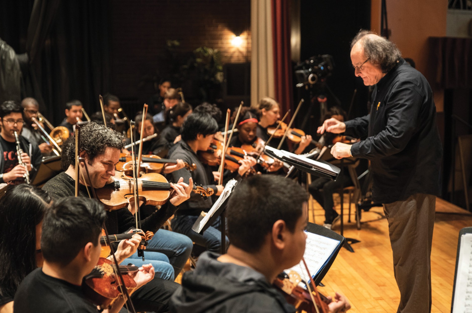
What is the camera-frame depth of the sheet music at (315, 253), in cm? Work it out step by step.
Opposite edges: (324, 236), (301, 278)
Physical size across the line of sight: about 20.2 cm
Size in the image = sqrt((324 - 301)^2 + (278 - 236)^2) = 48 px
Focal length: about 440 px
Distance = focal length * physical size / size in the image = 440 * 20.2 / 48 = 185.2 cm
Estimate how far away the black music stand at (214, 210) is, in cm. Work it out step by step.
Opposite edges: (240, 178), (195, 232)
Physical size across the line of sight: about 33.1 cm
Size in the image = sqrt((240 - 195)^2 + (232 - 178)^2) = 70 px
Distance = focal length * physical size / size in the image = 440 * 33.1 / 70 = 208.1 cm
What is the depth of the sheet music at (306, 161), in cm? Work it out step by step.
Opposite edges: (264, 151), (338, 173)
Physical size across the line of sight: about 36.7 cm
Size in the image = sqrt((338 - 264)^2 + (173 - 151)^2) = 77 px
Distance = focal length * physical size / size in the image = 440 * 36.7 / 77 = 209.7 cm
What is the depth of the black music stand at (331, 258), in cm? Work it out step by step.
Opposite edges: (308, 222), (318, 284)
Physical size across the line of sight: about 26.9 cm
Size in the image = sqrt((318 - 308)^2 + (284 - 222)^2) = 63 px
Distance = focal length * physical size / size in the image = 440 * 26.9 / 63 = 187.9 cm
